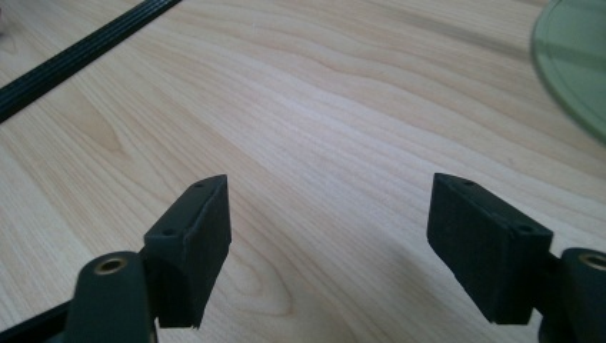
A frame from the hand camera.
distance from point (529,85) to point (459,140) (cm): 5.1
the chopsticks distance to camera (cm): Can't see any chopsticks
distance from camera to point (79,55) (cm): 20.2
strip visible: Yes
